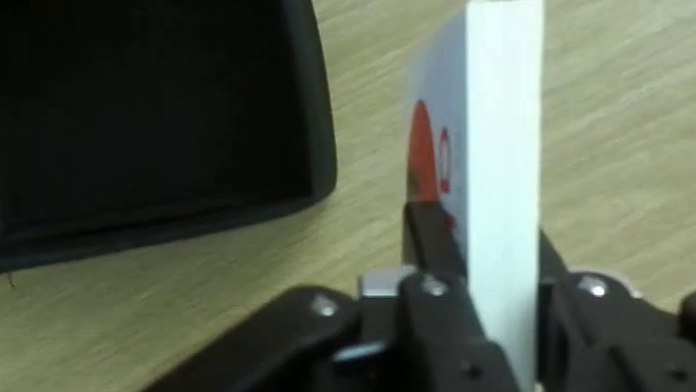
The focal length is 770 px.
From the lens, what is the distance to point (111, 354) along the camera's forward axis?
37.5cm

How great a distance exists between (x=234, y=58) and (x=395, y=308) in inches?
9.71

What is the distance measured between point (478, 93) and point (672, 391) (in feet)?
0.20

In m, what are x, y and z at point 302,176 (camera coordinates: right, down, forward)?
(-0.021, -0.009, 0.355)

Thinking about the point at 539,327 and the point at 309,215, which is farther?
the point at 309,215

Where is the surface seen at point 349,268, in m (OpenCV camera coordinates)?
(0.000, 0.034, 0.363)

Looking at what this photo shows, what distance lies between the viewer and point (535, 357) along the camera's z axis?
0.467 feet

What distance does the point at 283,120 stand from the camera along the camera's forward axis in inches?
14.00

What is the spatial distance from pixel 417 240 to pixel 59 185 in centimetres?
26.2

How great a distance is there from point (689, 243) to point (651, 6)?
0.11 m

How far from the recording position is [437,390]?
0.10 meters

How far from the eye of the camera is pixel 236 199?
35.8 centimetres

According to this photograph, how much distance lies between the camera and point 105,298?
373mm

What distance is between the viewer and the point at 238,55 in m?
0.35

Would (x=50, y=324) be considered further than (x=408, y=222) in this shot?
Yes

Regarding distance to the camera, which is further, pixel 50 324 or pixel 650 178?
pixel 50 324

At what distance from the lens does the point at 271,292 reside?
0.37 meters
